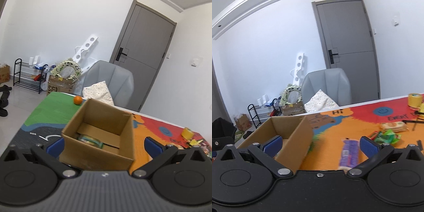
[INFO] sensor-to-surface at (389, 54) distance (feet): 4
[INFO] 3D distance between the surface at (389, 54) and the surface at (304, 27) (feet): 4
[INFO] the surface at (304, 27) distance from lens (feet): 6
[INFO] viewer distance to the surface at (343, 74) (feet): 4
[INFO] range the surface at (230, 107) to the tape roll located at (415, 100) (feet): 10
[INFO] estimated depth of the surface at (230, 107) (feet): 8
